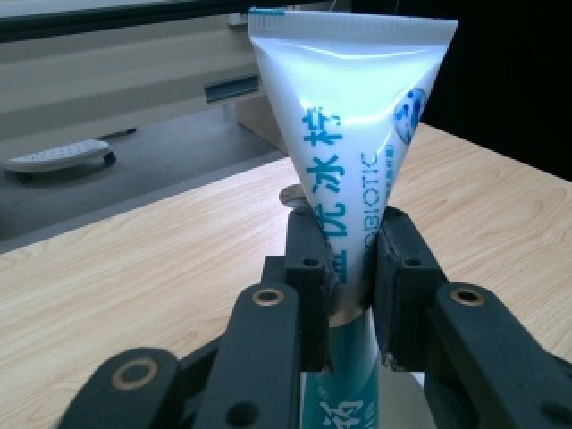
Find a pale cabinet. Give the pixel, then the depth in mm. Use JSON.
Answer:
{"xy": [61, 81], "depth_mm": 1195}

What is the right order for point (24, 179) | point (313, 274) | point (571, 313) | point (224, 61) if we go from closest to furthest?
point (313, 274), point (571, 313), point (224, 61), point (24, 179)

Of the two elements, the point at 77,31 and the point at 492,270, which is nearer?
the point at 492,270

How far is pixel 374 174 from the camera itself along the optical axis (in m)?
0.086

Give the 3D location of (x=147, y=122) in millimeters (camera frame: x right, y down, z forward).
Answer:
(-487, -325, 1392)

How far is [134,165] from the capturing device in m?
1.882

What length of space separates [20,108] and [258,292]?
138.5cm

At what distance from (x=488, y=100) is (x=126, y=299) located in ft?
2.763

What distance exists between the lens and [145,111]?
4.492 feet

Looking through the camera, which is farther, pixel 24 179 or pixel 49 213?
pixel 24 179

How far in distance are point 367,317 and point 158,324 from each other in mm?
228

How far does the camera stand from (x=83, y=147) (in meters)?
1.799

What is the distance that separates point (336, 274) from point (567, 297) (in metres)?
0.277

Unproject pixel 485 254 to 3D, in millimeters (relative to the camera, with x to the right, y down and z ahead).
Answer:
(171, 34, 323)

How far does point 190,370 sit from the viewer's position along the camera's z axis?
6.5 centimetres

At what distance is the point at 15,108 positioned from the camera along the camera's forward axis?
45.97 inches

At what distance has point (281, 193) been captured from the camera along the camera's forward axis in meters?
0.422

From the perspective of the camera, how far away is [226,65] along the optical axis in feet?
4.730
